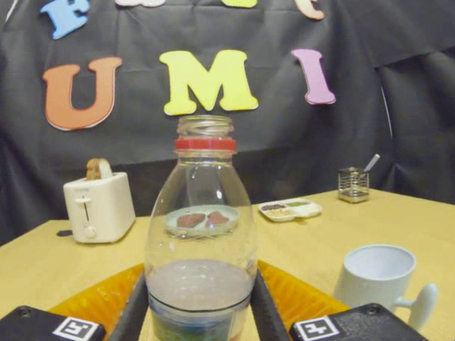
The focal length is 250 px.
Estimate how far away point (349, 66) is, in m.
0.924
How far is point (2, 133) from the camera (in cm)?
72.9
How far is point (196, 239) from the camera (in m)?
0.104
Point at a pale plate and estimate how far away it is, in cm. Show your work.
Pixel: (202, 230)
Edge pixels: (164, 220), (237, 220)
Span in pixels = 237 - 164 = 73 px
Physical span ~ 3.3 cm
Distance = focal length * physical span / span in pixels = 250 * 3.3 / 73 = 11.3 cm
